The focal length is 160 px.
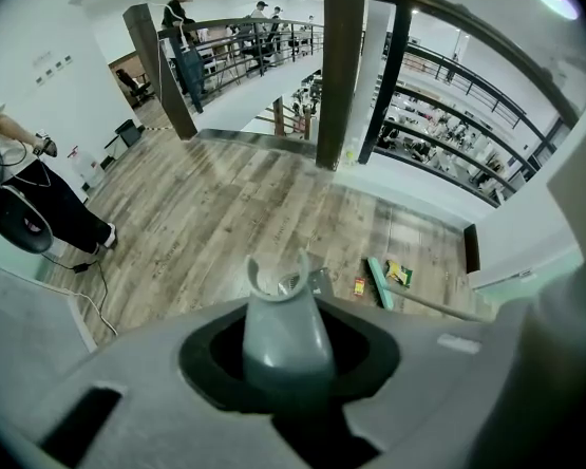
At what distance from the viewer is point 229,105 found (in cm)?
155.2

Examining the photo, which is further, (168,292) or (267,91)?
(267,91)

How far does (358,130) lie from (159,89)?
1.657 metres

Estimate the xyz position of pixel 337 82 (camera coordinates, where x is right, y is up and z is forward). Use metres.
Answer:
(0.217, 0.678, 0.529)

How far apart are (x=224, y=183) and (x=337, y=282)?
3.107ft

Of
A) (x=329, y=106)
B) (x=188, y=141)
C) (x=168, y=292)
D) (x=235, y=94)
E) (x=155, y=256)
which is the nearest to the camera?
(x=329, y=106)

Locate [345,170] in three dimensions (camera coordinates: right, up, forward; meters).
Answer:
(0.332, 0.390, 0.919)

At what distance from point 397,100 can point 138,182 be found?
7.427 m

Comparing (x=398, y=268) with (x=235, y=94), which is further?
(x=235, y=94)

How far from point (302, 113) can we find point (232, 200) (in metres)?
3.805

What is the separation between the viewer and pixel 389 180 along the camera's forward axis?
885 millimetres

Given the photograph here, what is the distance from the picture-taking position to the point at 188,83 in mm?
980

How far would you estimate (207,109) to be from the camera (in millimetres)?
1401

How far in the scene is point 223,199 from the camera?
3.143 feet

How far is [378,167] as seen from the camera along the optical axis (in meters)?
0.929

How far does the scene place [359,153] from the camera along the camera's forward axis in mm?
882

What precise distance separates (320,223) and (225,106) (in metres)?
1.912

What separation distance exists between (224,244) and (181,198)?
548 millimetres

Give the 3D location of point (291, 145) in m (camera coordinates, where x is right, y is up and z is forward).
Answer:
(-0.001, 0.720, 1.167)

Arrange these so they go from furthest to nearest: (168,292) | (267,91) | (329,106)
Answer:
(267,91)
(168,292)
(329,106)

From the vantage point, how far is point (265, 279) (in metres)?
0.765

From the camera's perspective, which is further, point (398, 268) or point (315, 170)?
point (315, 170)

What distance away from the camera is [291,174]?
3.390ft
